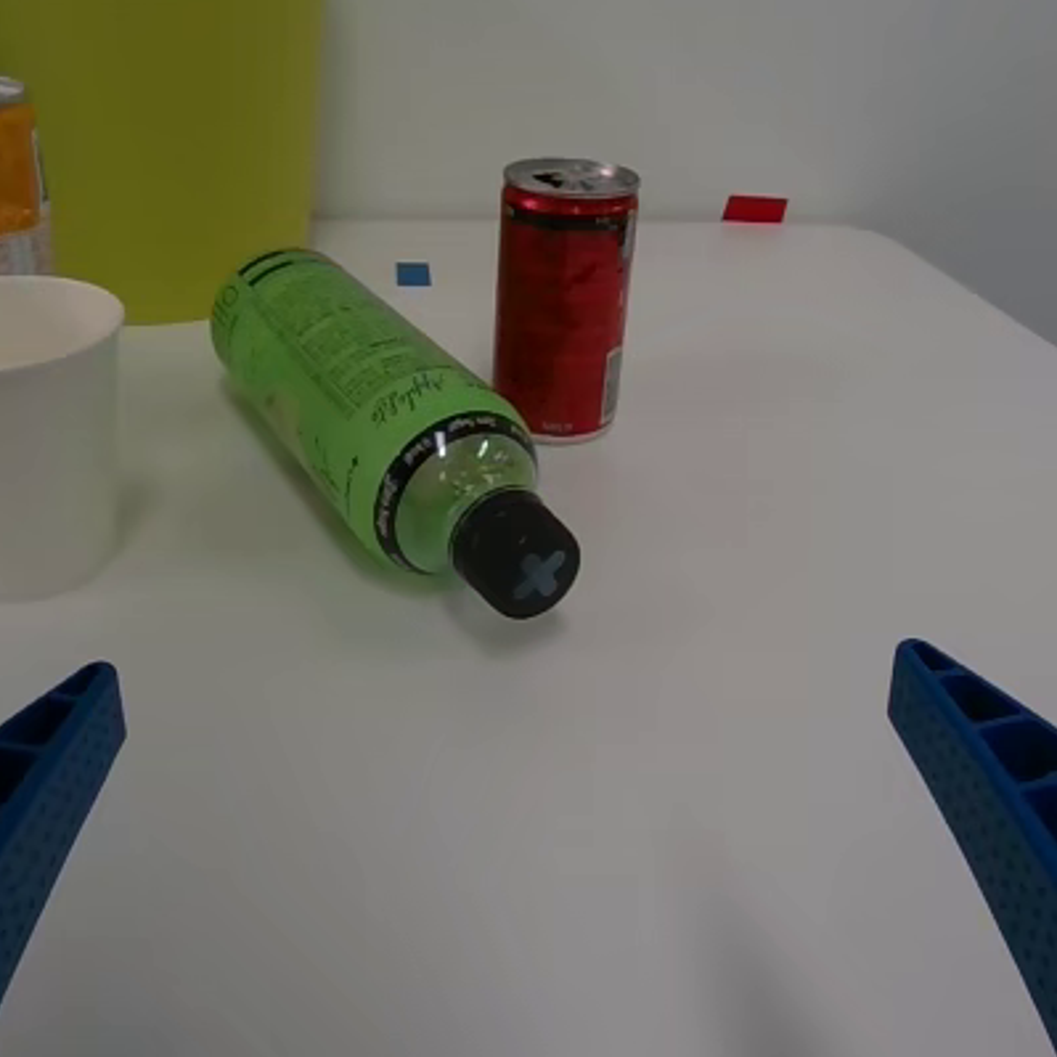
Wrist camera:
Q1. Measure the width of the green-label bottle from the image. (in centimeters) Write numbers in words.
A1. six centimetres

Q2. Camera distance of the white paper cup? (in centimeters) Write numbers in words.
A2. twenty-eight centimetres

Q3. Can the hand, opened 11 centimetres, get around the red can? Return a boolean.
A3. true

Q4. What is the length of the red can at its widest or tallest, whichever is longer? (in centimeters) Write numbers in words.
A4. eleven centimetres

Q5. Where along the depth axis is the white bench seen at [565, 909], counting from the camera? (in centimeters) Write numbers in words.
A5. twenty-three centimetres

